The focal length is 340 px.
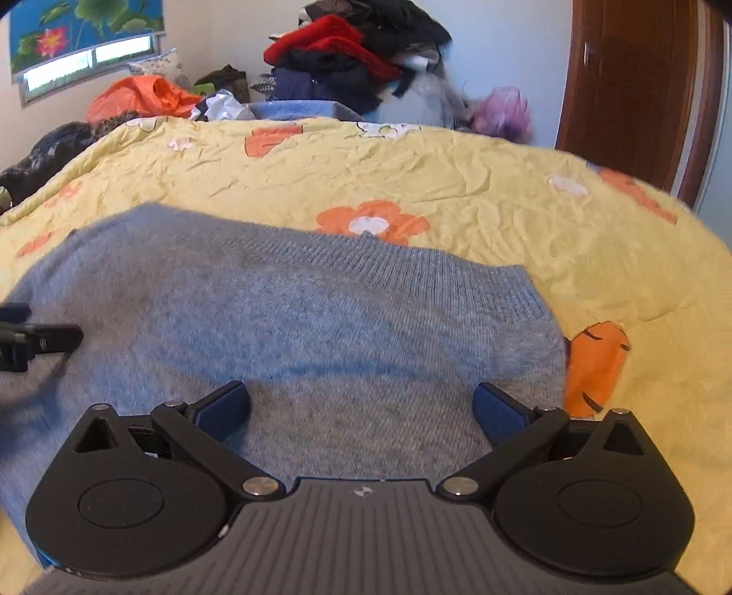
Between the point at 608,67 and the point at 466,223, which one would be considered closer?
the point at 466,223

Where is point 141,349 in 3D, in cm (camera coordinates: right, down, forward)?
(-11.7, 2.2, 15.3)

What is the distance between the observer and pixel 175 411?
0.268ft

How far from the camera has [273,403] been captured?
0.440 feet

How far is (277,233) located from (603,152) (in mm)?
2207

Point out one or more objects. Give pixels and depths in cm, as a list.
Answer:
- folded blue knit [293, 109]: 74.3 cm

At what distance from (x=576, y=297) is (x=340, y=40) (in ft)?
5.24

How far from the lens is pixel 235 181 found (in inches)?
14.54

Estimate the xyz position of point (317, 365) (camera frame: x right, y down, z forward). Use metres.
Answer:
(-0.020, 0.024, 0.145)

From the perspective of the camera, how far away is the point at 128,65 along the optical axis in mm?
1358

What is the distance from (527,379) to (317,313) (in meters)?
0.10

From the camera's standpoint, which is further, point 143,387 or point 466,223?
point 466,223

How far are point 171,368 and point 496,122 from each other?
1892 mm

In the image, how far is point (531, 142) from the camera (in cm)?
176.3

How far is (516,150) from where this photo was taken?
1.484 feet

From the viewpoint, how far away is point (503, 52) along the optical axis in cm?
147.7

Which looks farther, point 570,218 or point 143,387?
point 570,218

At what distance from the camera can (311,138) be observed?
468mm
